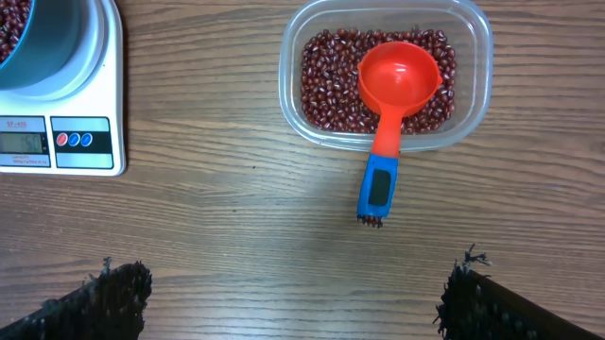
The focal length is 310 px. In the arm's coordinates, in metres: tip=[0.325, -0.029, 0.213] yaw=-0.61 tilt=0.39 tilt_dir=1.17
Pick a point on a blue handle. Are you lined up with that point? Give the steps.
Blue handle: pixel (376, 192)
Spot straight below the gripper: (319, 192)
Error right in the image ≈ 0.044 m
Error up in the image ≈ 0.012 m
Image right, in the arm's axes = (cos(yaw), sin(yaw)) = (cos(-0.61), sin(-0.61)) = (0.820, -0.573)
Image up, in the arm's axes = (-sin(yaw), cos(yaw)) = (0.573, 0.820)
Move = error right × image right + error up × image up = 0.044 × (0.820, -0.573) + 0.012 × (0.573, 0.820) = (0.043, -0.015) m
New position = tip + move = (0.325, -0.029) + (0.043, -0.015) = (0.368, -0.044) m
Length of the move = √(0.043² + (-0.015)²) = 0.046 m
Lined up (within 0.02 m)? 0.046 ≥ 0.02, so no
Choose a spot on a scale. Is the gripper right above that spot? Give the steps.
Scale: pixel (61, 121)
Spot straight below the gripper: (319, 192)
Error right in the image ≈ -0.270 m
Error up in the image ≈ 0.072 m
Image right, in the arm's axes = (cos(yaw), sin(yaw)) = (cos(-0.61), sin(-0.61)) = (0.820, -0.573)
Image up, in the arm's axes = (-sin(yaw), cos(yaw)) = (0.573, 0.820)
Move = error right × image right + error up × image up = -0.270 × (0.820, -0.573) + 0.072 × (0.573, 0.820) = (-0.180, 0.214) m
New position = tip + move = (0.325, -0.029) + (-0.180, 0.214) = (0.145, 0.185) m
Length of the move = √((-0.180)² + 0.214²) = 0.280 m
Lined up (within 0.02 m)? 0.280 ≥ 0.02, so no
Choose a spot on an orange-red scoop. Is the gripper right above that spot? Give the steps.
Orange-red scoop: pixel (400, 79)
Spot straight below the gripper: (319, 192)
Error right in the image ≈ 0.071 m
Error up in the image ≈ 0.106 m
Image right, in the arm's axes = (cos(yaw), sin(yaw)) = (cos(-0.61), sin(-0.61)) = (0.820, -0.573)
Image up, in the arm's axes = (-sin(yaw), cos(yaw)) = (0.573, 0.820)
Move = error right × image right + error up × image up = 0.071 × (0.820, -0.573) + 0.106 × (0.573, 0.820) = (0.119, 0.046) m
New position = tip + move = (0.325, -0.029) + (0.119, 0.046) = (0.444, 0.017) m
Length of the move = √(0.119² + 0.046²) = 0.128 m
Lined up (within 0.02 m)? 0.128 ≥ 0.02, so no
